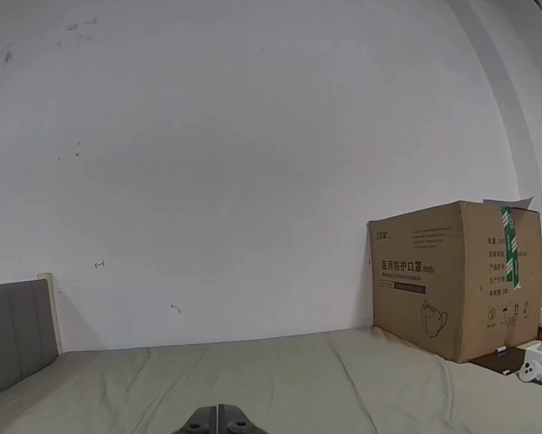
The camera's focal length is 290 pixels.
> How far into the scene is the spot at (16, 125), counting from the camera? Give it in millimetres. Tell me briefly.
The spot at (16, 125) is at a depth of 1121 millimetres.
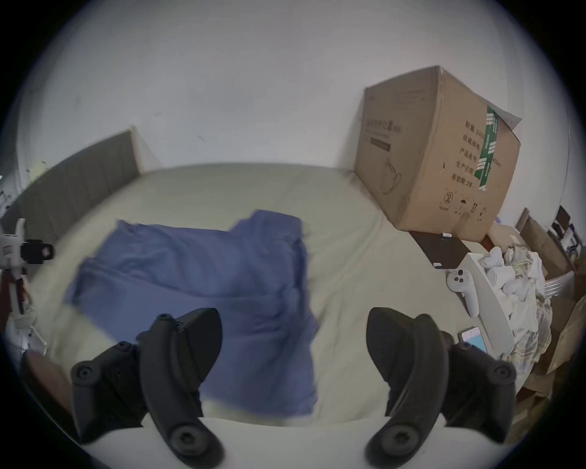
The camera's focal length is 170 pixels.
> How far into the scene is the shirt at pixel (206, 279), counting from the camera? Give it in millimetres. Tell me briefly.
The shirt at pixel (206, 279) is at a depth of 290 millimetres.
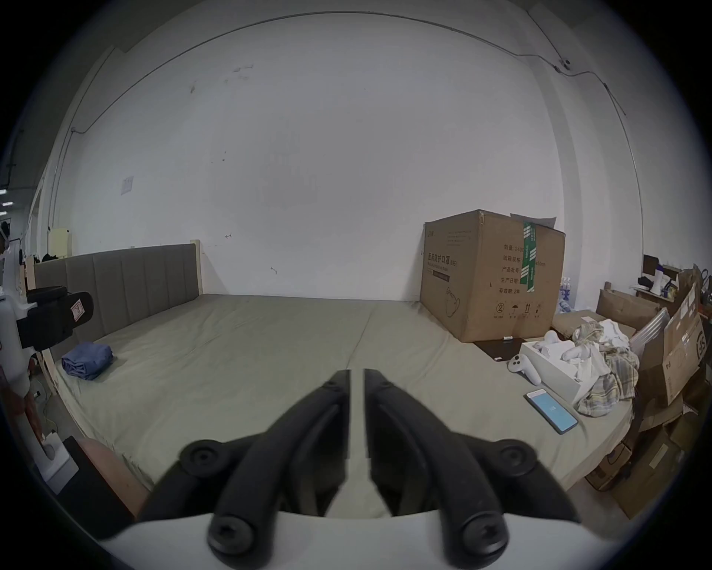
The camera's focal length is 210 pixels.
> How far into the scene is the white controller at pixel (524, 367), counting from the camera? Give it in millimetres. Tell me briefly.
The white controller at pixel (524, 367) is at a depth of 460 millimetres.
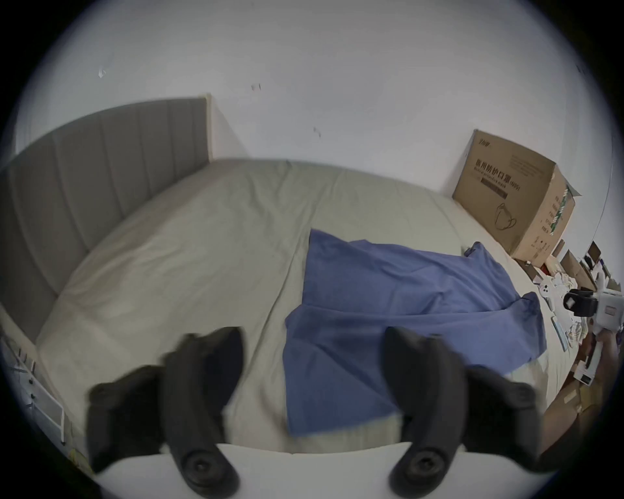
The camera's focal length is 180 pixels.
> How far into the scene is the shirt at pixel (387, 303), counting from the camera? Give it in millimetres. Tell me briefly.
The shirt at pixel (387, 303) is at a depth of 276 millimetres.
